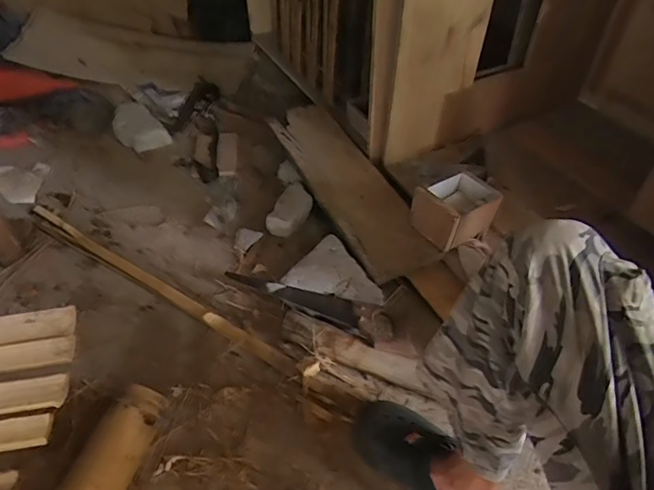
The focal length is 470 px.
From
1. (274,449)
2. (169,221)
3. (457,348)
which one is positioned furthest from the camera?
(169,221)

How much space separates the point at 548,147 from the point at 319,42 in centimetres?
71.9

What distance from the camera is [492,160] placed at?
4.308 ft

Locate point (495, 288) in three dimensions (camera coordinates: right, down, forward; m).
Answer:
(0.187, 0.048, 0.526)

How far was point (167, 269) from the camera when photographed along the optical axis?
114.4cm

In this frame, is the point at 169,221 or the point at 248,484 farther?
the point at 169,221

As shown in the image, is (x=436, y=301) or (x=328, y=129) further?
(x=328, y=129)

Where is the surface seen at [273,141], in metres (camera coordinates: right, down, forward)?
(-0.163, -0.315, 1.440)

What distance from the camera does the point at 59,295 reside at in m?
1.102

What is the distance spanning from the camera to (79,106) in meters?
1.619

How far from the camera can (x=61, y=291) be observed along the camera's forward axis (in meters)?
1.107

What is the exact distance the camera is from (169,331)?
1.015 metres

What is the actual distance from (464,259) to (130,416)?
71.9cm

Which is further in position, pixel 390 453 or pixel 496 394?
pixel 390 453

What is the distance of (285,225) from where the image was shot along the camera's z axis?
1.167 m

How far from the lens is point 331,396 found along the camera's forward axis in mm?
899

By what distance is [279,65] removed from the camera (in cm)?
171.3

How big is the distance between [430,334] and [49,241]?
0.957 metres

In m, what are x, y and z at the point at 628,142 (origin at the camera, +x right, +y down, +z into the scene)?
(0.803, -0.274, 1.261)

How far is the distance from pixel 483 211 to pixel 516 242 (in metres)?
0.570

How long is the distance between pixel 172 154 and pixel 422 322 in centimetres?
92.8

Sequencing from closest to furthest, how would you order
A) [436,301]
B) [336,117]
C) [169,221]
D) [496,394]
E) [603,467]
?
[603,467] < [496,394] < [436,301] < [169,221] < [336,117]

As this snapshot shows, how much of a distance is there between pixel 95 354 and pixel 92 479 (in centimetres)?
32.2
